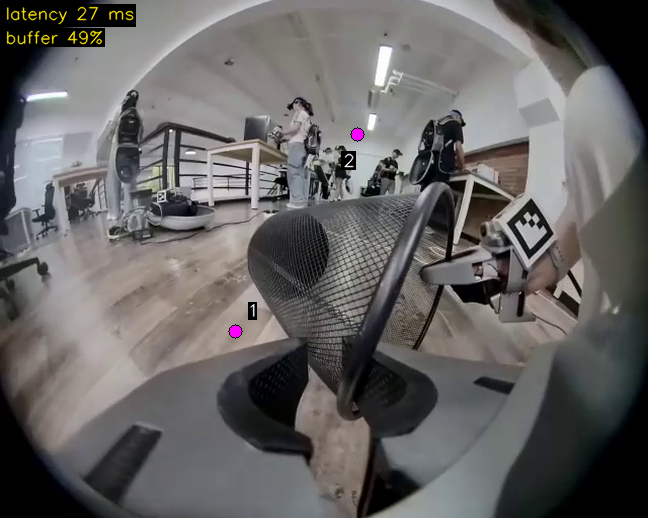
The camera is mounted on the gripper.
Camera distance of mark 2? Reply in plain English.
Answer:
The camera is 4.98 metres from mark 2.
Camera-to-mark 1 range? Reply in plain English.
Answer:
About 0.24 metres from the camera.
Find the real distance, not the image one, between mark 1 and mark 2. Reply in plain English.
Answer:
Estimated: 7.21 metres.
